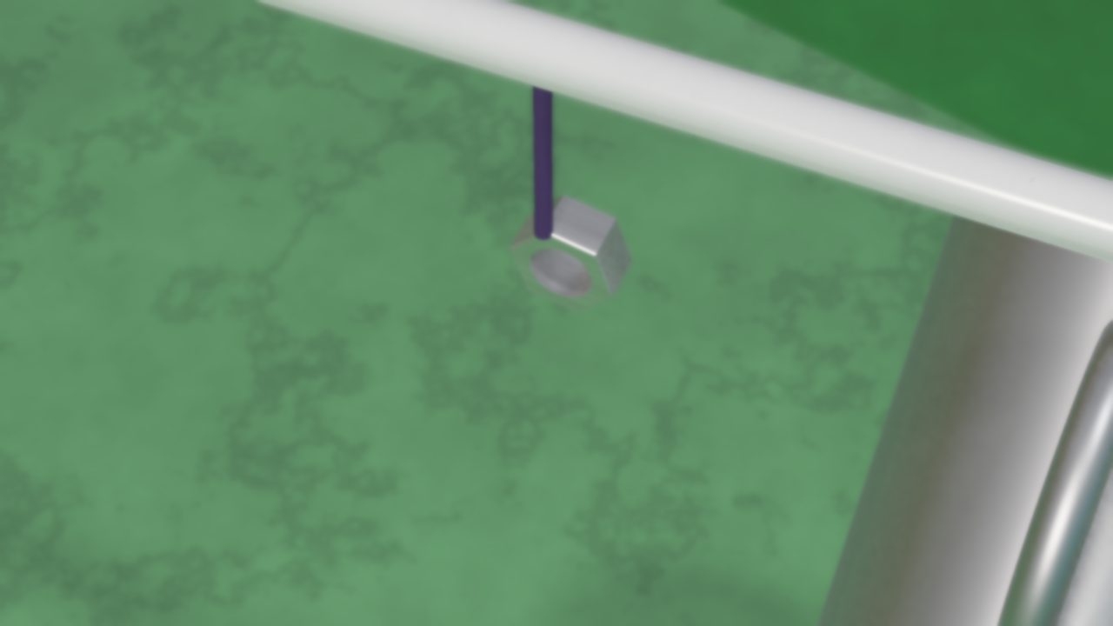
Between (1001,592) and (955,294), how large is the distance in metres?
0.058

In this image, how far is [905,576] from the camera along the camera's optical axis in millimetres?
451

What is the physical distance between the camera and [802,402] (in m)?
0.844

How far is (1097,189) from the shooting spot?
38.0 centimetres

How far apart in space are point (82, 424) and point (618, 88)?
0.478m

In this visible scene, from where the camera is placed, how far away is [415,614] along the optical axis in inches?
30.90

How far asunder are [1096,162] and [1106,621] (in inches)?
55.41

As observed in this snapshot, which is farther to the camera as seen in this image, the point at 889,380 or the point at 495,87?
the point at 495,87

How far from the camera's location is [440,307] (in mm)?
873

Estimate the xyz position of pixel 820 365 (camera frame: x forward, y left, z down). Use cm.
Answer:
(85.5, -9.6, 1.9)

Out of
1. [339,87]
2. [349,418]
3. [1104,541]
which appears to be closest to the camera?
[1104,541]

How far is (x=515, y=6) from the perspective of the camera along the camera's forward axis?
0.410 m

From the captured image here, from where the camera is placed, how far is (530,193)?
911 millimetres

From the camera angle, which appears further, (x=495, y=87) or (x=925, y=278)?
(x=495, y=87)

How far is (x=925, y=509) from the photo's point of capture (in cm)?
44.9

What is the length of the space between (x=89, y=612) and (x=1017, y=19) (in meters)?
1.277

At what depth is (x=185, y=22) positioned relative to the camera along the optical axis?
38.35 inches

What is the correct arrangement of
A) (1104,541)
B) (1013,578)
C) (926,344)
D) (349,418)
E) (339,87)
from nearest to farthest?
(1013,578), (1104,541), (926,344), (349,418), (339,87)

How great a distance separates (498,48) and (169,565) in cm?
43.0

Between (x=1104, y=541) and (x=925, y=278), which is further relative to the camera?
(x=925, y=278)

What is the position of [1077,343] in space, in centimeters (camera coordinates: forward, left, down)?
(43.0, -9.5, 0.6)

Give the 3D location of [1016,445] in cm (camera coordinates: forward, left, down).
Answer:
(43.6, -8.5, 2.5)

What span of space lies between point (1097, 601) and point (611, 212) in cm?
48.7
